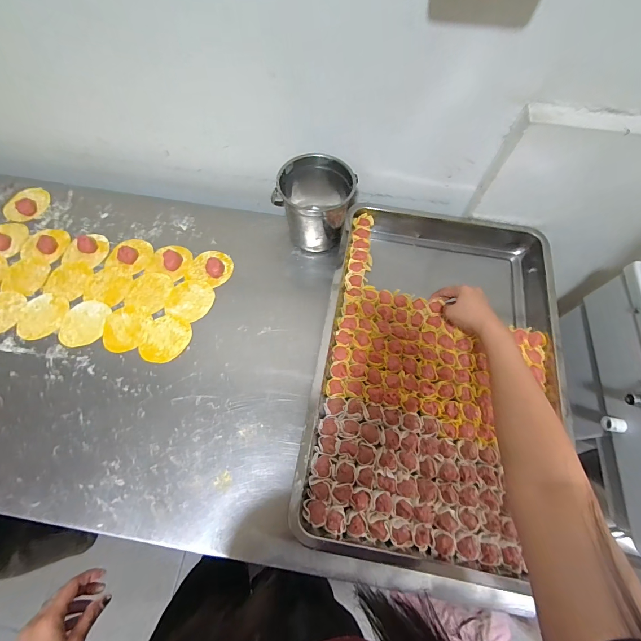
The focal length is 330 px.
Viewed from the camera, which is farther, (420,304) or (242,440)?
(420,304)

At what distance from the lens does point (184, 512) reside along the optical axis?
1.556 ft

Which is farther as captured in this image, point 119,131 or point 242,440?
point 119,131

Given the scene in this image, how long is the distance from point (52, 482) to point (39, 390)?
0.147 meters

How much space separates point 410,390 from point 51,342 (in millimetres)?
610

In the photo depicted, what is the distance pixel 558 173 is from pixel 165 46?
0.734 metres

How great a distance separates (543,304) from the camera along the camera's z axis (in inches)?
23.42

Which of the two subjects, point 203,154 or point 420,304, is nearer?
point 420,304

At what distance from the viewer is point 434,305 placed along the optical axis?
581mm

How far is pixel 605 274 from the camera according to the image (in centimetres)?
71.2

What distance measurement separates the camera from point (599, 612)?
20.4cm

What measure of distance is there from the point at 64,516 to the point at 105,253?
448 millimetres

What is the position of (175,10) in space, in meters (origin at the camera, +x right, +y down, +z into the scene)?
(-0.262, -0.561, 0.599)

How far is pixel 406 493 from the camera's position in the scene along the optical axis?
0.460 metres

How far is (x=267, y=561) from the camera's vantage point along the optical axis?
0.452 meters

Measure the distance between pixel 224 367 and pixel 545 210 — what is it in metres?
0.640

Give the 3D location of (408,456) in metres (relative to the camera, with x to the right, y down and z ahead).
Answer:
(0.129, 0.199, 0.483)

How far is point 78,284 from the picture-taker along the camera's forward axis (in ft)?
2.024

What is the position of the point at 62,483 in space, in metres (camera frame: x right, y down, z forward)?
(-0.378, 0.238, 0.485)

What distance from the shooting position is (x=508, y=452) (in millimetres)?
359

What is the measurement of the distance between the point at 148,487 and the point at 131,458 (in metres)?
0.052
